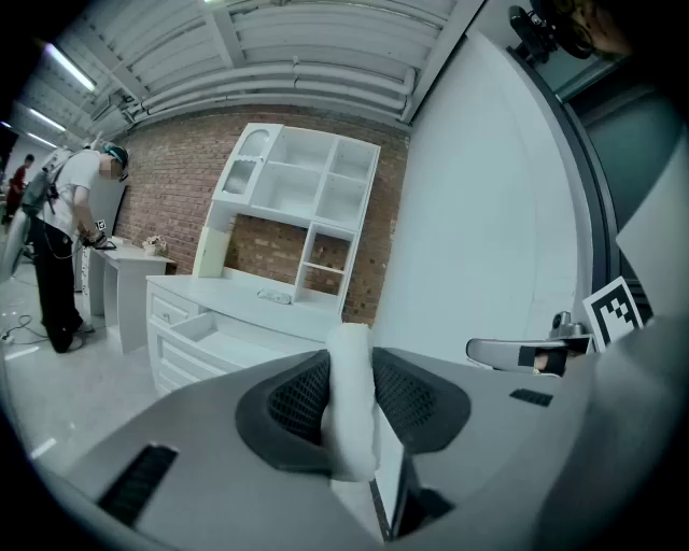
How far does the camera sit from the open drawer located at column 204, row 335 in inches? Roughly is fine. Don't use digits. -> twenty inches
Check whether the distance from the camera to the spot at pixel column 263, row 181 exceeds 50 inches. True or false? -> false
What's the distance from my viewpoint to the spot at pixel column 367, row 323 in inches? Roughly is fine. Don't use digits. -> forty-nine inches
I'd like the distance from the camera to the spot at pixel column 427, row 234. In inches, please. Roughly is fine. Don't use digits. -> thirty-two inches
